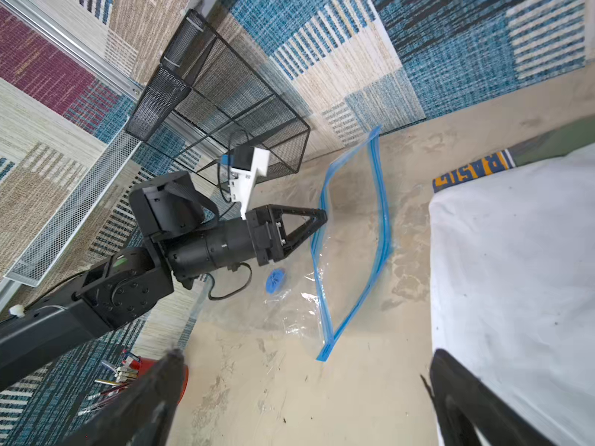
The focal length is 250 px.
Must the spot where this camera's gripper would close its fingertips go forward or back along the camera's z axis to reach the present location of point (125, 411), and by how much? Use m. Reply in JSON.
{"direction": "back", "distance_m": 0.028}

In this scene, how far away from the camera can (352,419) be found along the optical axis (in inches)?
12.82

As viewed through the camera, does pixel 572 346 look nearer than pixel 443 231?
Yes

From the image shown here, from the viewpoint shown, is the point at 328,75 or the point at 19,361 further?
the point at 328,75

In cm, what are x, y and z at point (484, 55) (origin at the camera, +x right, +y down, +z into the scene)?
(28.3, -23.5, 36.3)

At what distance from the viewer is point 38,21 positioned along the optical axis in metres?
0.60

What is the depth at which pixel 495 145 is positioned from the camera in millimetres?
356

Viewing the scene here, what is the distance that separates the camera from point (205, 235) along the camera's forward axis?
0.32 metres

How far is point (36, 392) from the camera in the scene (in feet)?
1.92

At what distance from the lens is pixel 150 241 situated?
29.7 centimetres

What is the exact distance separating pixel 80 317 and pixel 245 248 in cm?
18.0

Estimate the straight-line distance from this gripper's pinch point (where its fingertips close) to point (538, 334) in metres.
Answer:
0.23

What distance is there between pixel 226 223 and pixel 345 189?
11.77 inches

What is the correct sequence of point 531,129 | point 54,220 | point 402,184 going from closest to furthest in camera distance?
point 531,129
point 402,184
point 54,220

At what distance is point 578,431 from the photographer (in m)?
0.16

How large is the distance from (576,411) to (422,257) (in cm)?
20.5

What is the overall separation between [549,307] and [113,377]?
2.876ft

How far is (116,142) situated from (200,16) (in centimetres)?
40.5

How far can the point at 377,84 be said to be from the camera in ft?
1.53

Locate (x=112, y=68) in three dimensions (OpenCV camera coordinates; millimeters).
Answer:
(-488, -382, 680)

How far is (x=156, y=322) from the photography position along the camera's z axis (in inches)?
29.17

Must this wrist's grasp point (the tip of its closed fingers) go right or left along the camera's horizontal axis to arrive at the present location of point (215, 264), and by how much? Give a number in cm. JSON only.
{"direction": "left", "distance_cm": 10.9}

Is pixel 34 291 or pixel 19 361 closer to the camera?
pixel 19 361

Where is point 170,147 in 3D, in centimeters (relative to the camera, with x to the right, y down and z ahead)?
(-39.5, -22.0, 79.8)

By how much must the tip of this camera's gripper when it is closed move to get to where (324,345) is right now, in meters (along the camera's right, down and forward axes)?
(0.038, 0.127, 0.291)

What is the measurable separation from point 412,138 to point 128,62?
2.315 feet

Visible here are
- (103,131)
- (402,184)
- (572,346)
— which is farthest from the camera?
(103,131)
